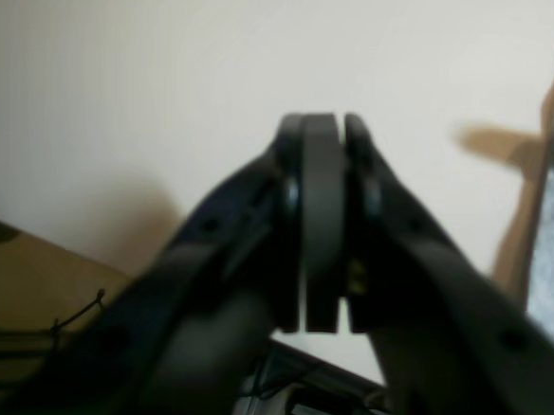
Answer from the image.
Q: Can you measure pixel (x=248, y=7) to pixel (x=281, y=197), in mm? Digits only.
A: 204
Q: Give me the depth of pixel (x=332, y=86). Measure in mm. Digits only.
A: 234
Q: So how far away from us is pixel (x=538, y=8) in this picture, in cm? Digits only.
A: 19.4
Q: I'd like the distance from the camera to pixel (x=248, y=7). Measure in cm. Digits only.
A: 27.2
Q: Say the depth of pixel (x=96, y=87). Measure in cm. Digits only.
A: 31.4
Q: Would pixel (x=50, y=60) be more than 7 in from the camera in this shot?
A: Yep
